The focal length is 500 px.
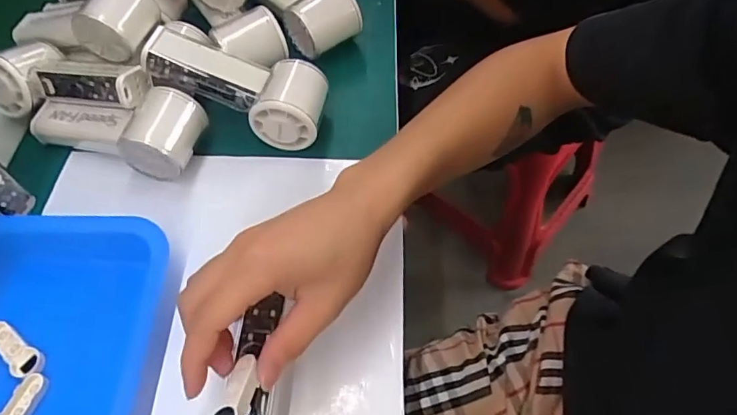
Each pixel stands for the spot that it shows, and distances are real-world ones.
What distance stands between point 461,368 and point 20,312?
35.3 centimetres

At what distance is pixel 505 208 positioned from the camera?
1.04m

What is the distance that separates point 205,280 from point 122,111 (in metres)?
0.21

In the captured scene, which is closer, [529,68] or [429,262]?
[529,68]

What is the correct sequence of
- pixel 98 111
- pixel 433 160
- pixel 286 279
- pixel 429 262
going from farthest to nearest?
pixel 429 262 → pixel 98 111 → pixel 433 160 → pixel 286 279

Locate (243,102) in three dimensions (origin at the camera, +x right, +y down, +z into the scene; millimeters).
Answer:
(-104, -88, 404)

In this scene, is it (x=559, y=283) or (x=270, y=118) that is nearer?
(x=270, y=118)

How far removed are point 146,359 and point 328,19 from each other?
1.074 ft

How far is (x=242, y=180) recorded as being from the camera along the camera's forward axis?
0.42 metres

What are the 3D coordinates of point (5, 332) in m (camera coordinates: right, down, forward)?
(-0.256, 0.088, 0.345)

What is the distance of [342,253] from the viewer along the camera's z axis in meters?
0.28

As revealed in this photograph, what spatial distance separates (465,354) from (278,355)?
0.24m

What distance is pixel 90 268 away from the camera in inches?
14.01

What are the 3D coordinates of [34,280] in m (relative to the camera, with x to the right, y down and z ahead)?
(-0.247, 0.054, 0.360)

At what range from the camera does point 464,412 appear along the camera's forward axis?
444mm

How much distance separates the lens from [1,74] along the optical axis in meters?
0.41

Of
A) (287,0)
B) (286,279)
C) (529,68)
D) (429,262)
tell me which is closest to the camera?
(286,279)

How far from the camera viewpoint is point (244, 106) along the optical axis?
408mm

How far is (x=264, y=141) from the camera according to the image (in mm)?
426

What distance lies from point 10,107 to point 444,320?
37.33 inches

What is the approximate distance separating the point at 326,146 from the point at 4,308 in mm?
278

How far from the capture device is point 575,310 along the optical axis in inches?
18.42

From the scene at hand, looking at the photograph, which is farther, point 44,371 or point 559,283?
point 559,283
